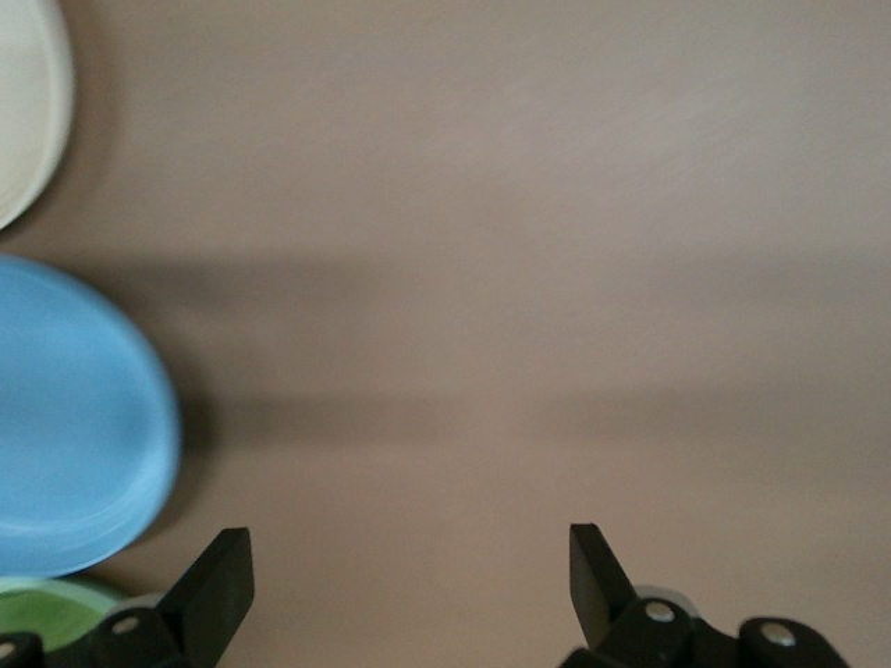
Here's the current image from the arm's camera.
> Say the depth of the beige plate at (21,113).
0.278 m
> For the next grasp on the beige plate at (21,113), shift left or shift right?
Left
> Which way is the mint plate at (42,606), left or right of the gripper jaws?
Left
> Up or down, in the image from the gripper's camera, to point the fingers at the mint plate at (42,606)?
Down
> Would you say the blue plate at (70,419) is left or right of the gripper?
Left
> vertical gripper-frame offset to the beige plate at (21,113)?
Up: 0.161 m
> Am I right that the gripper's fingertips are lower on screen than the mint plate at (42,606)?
No
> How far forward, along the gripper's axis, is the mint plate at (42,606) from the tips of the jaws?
0.174 m
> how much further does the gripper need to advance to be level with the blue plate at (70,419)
0.162 m
